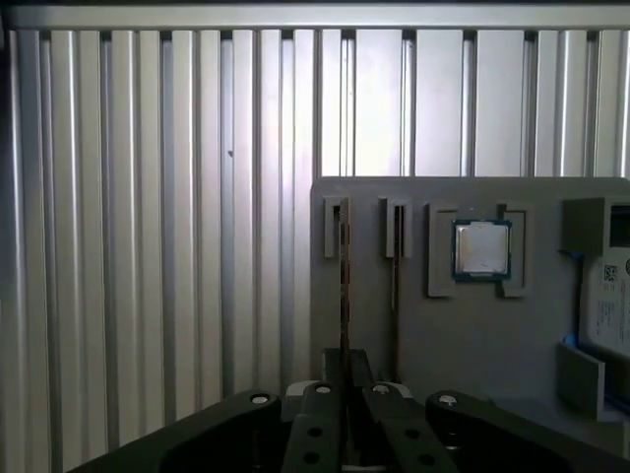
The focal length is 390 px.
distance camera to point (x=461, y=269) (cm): 23.7
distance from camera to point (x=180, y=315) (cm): 25.9
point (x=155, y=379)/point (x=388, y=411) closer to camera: point (x=388, y=411)
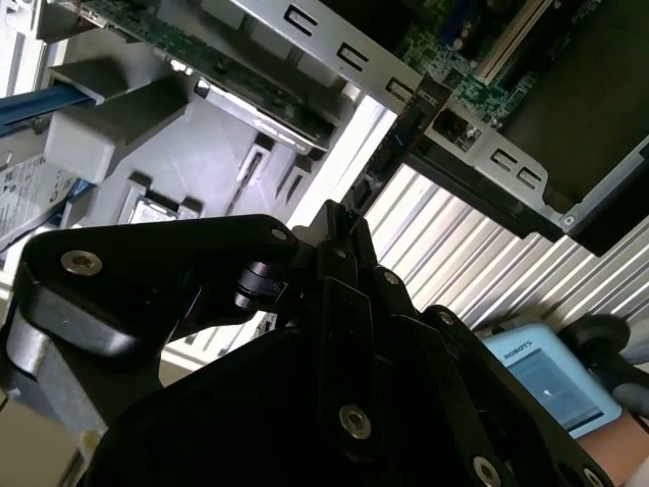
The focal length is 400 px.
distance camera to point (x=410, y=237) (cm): 37.7
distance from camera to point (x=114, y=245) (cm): 7.9
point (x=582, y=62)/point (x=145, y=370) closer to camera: point (x=145, y=370)
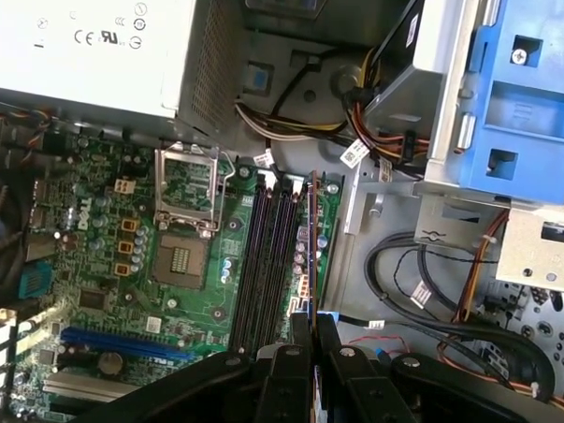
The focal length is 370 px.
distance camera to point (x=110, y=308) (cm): 30.9
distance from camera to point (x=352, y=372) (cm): 10.1
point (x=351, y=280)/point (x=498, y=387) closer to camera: point (x=498, y=387)
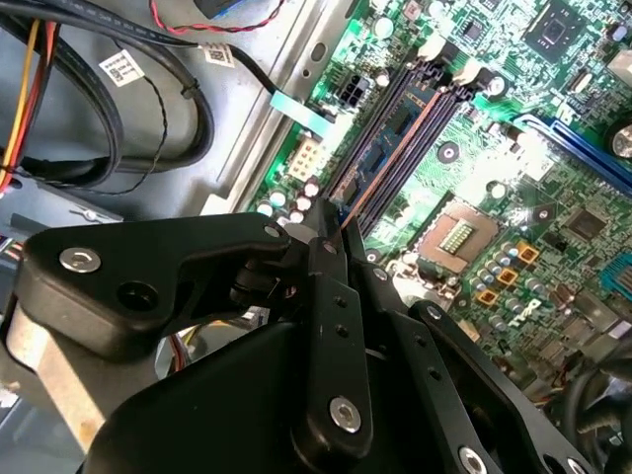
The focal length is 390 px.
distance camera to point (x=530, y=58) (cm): 19.1
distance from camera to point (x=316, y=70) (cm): 19.7
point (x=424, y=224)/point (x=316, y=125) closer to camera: point (x=316, y=125)
